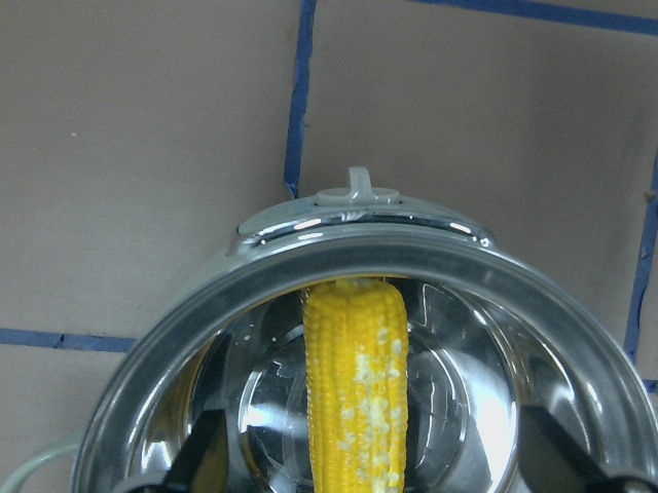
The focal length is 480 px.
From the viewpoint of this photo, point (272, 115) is 29.8 centimeters away.
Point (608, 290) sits 32.2 centimeters from the camera.
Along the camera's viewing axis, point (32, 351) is 30.8 centimeters out.
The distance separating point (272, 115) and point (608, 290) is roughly 25.1 centimeters.
